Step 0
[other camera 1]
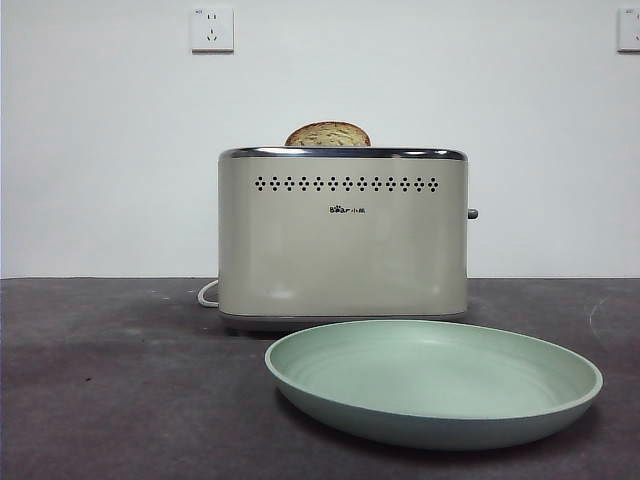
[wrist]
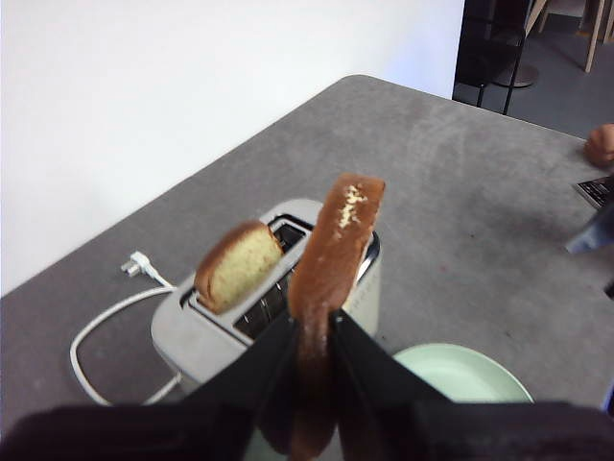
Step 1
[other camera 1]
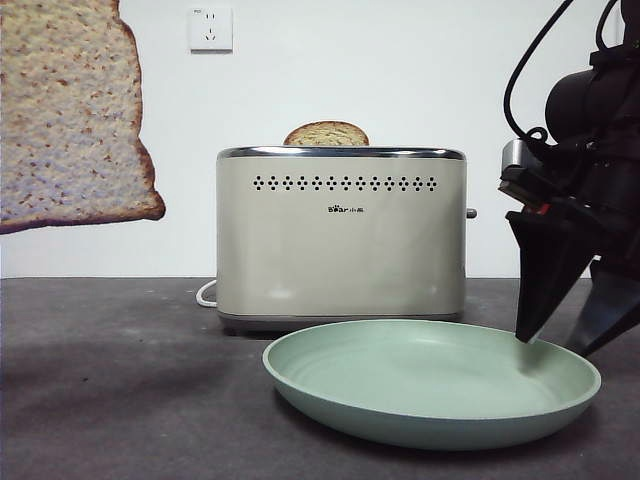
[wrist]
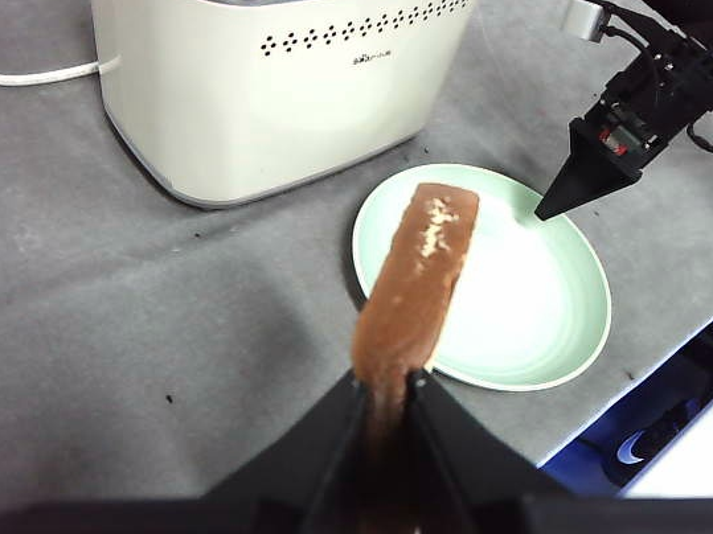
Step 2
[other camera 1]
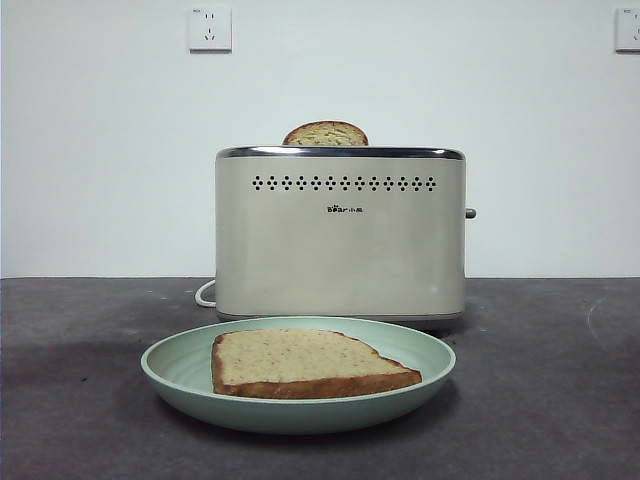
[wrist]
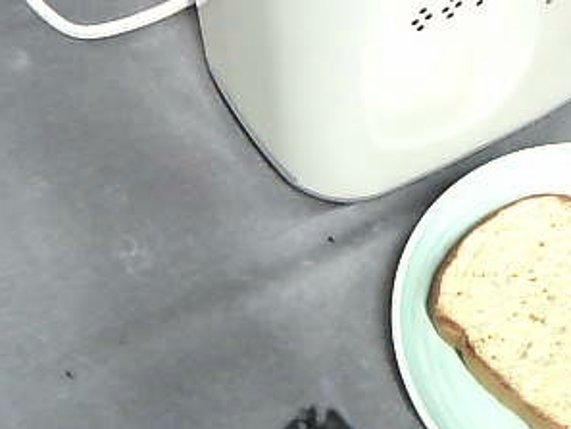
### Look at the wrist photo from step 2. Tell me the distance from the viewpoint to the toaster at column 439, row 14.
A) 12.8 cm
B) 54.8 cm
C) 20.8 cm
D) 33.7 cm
D) 33.7 cm

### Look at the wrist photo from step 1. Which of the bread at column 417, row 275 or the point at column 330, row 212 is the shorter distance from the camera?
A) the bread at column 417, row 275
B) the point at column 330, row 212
A) the bread at column 417, row 275

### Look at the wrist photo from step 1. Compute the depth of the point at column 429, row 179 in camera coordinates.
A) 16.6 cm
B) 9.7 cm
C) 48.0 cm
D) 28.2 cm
C) 48.0 cm

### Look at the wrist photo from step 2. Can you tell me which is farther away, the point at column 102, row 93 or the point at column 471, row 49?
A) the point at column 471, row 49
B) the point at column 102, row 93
B) the point at column 102, row 93

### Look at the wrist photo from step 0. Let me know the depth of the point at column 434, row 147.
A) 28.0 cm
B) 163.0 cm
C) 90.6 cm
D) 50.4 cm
C) 90.6 cm

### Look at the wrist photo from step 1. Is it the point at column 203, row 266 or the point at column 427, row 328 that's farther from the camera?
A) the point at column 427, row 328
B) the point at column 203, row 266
B) the point at column 203, row 266

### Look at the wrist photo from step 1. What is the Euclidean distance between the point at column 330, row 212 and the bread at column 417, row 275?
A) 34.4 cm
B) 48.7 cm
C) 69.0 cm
A) 34.4 cm

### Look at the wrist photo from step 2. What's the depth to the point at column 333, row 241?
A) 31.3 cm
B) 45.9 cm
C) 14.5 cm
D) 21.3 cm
B) 45.9 cm

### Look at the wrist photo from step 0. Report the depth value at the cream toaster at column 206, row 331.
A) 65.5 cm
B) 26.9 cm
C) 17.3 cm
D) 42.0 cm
D) 42.0 cm

